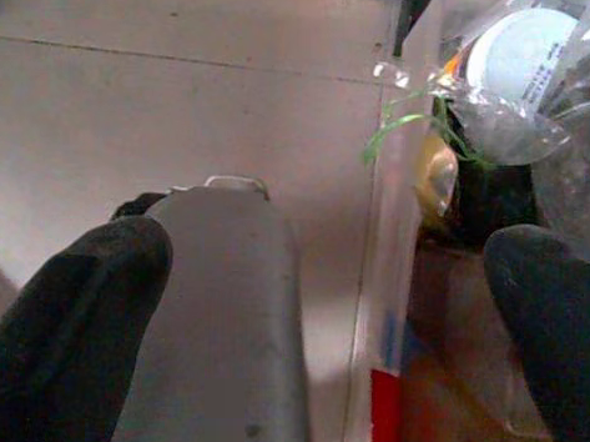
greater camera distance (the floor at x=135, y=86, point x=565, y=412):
the floor at x=135, y=86
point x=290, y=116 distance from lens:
513 millimetres
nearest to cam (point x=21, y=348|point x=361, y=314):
point x=21, y=348
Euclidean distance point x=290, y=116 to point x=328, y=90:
48 millimetres
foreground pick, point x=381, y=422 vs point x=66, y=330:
point x=66, y=330
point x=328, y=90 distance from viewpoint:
511 millimetres
